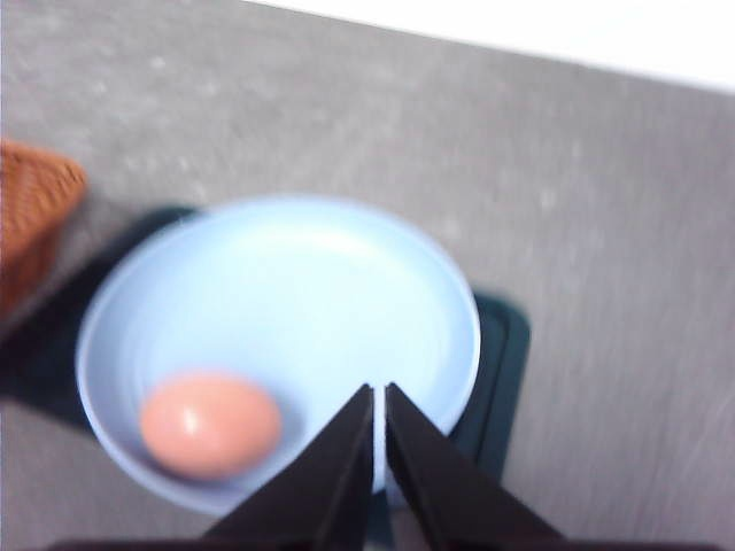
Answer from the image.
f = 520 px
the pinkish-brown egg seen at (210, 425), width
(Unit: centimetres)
About 5.9 centimetres.
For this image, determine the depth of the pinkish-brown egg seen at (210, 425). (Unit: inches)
8.5 inches from the camera.
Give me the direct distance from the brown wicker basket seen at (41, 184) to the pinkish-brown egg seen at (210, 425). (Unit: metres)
Estimated: 0.188 metres.
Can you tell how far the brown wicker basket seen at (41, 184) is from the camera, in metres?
Looks like 0.299 metres.
